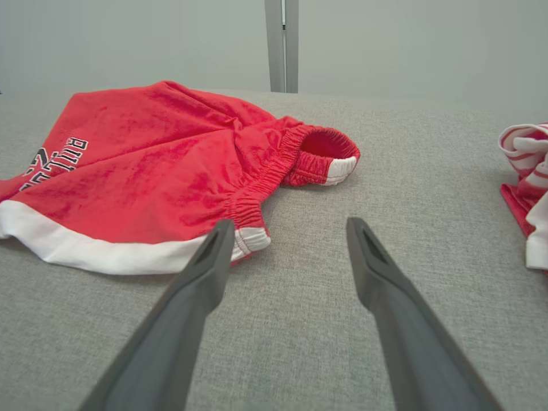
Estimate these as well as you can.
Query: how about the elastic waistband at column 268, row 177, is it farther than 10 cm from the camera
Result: Yes
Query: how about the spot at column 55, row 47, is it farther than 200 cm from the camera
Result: No
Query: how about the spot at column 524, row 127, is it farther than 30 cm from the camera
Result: No
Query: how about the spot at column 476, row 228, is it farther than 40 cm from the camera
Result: No
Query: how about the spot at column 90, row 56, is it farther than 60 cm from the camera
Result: Yes
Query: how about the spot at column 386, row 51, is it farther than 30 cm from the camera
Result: Yes
